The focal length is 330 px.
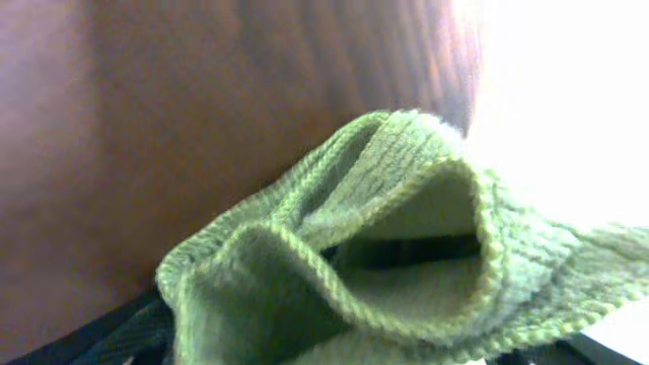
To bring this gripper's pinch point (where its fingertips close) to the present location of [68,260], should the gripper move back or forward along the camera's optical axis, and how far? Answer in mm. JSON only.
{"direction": "back", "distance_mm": 20}

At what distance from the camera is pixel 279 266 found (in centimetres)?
8.2

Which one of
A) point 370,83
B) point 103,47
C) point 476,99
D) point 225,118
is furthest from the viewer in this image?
point 476,99

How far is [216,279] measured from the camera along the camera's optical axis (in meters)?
0.082

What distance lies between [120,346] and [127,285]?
21 millimetres

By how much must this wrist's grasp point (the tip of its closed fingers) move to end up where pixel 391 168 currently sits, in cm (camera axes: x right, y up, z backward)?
(2.0, 3.8, -0.3)

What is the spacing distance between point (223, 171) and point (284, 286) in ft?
0.118

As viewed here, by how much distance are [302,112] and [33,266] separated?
0.252ft

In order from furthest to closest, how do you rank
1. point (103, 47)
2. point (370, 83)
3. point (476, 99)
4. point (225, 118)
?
point (476, 99)
point (370, 83)
point (225, 118)
point (103, 47)

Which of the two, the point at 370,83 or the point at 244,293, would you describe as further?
the point at 370,83

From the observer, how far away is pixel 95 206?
2.95 inches

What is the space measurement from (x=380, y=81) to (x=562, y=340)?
9.5 cm

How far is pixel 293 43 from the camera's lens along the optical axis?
94 mm

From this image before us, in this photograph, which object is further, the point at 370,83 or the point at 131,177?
the point at 370,83

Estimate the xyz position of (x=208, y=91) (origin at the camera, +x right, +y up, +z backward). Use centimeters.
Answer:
(-3.0, 2.3, -8.3)

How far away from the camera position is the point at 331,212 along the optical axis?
9.9cm

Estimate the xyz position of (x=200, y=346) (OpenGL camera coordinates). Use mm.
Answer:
(-30, -39, -77)

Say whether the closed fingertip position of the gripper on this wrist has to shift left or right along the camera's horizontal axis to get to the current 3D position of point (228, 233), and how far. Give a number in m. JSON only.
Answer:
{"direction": "left", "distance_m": 0.027}

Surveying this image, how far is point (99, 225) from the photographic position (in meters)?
0.077

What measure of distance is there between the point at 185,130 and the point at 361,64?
63 millimetres

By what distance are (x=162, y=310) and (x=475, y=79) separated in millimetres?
170

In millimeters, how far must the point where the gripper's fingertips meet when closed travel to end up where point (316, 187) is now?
33

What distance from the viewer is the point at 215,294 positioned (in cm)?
8.3

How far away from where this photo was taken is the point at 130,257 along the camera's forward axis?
8.4cm

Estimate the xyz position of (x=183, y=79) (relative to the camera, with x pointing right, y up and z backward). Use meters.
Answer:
(-0.034, 0.025, -0.078)

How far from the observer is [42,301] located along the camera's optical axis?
0.244 ft

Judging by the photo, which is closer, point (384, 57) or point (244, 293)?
point (244, 293)
